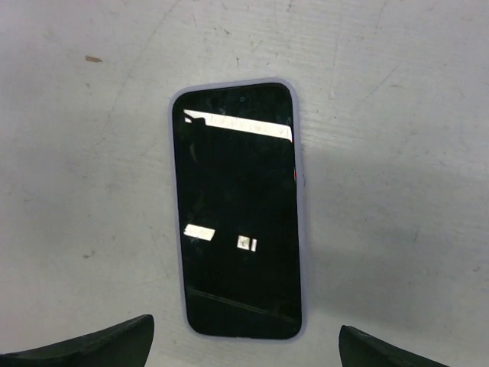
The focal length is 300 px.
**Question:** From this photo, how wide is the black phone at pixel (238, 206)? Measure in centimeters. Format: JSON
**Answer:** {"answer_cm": 7.1}

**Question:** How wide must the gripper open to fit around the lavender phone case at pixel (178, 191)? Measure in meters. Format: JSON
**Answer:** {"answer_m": 0.074}

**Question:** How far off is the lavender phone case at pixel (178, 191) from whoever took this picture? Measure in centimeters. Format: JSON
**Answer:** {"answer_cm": 17.8}

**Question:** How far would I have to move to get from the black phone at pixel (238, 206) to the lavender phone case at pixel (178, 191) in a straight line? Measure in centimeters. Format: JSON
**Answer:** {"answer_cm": 3.7}

